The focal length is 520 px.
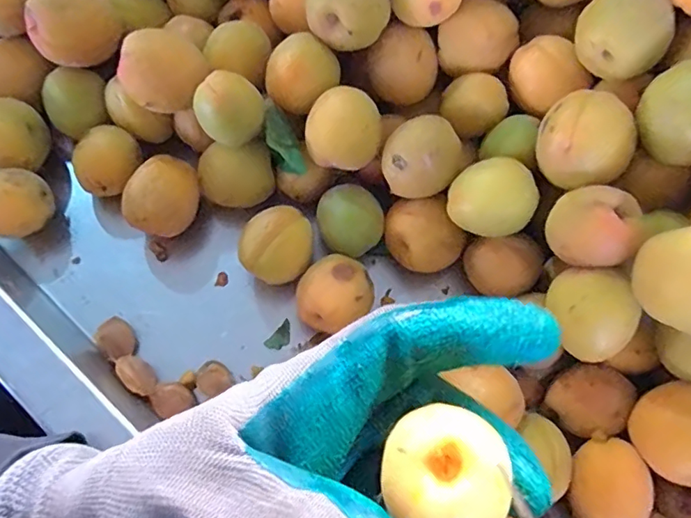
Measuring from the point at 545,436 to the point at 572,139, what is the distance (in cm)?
14.1

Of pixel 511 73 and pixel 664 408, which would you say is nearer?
pixel 664 408

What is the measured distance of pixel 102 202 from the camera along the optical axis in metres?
0.32

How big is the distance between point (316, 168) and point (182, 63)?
89 millimetres

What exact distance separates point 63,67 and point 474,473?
0.31 m

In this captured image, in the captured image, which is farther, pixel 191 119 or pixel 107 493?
pixel 191 119

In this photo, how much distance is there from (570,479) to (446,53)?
22.7 centimetres

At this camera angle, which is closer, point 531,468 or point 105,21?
point 531,468

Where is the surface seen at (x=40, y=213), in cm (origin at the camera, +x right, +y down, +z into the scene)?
(-17.1, -2.6, 29.2)

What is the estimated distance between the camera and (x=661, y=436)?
23.8cm

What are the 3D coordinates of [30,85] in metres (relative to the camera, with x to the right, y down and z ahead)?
(-0.189, -0.104, 0.313)

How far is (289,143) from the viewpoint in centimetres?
28.5

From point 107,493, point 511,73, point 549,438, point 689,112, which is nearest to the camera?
point 107,493

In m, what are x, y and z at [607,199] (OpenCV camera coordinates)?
(0.114, -0.026, 0.227)

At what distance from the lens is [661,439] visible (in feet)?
0.78

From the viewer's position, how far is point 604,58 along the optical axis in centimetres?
25.0

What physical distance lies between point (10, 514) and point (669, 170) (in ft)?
1.00

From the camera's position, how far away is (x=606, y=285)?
9.30 inches

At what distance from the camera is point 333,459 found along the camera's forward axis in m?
0.16

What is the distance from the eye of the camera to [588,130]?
0.769 ft

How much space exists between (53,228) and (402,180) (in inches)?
8.13

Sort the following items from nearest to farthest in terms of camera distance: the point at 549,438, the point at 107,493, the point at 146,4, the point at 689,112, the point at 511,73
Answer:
the point at 107,493, the point at 689,112, the point at 549,438, the point at 511,73, the point at 146,4

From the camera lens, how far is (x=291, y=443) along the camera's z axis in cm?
15.8
